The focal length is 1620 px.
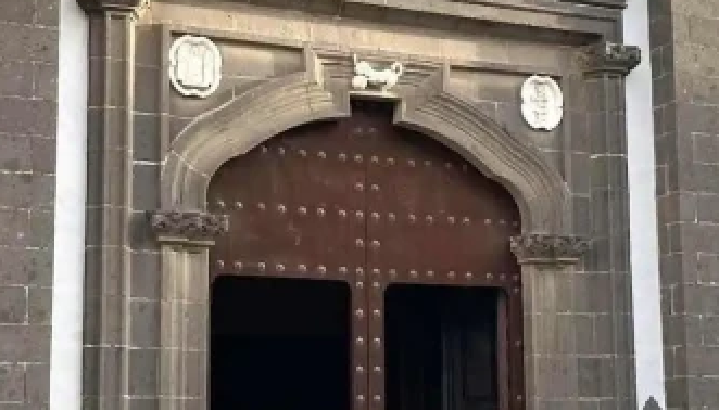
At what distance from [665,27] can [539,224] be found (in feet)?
5.09

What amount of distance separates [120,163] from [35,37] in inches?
31.2

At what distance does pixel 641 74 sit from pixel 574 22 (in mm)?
578

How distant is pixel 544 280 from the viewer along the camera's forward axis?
988 centimetres

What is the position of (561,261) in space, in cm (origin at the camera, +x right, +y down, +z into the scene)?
(123, 34, 985)

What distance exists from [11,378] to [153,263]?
39.1 inches

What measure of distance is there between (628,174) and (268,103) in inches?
95.4

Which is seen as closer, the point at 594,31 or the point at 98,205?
the point at 98,205

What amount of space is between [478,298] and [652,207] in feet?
5.01

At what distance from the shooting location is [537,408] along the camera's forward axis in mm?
9719

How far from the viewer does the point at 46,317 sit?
835cm

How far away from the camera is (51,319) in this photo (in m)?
8.38

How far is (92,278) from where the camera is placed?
8.59m

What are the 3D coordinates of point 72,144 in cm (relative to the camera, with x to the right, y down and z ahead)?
(-152, -32, 870)

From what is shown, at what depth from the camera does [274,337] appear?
551 inches

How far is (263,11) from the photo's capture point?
9.34 m

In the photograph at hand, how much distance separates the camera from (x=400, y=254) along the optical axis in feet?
32.0

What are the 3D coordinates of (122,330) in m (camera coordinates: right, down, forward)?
(-1.24, 0.66, 8.57)

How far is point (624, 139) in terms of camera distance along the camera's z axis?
10.1 m
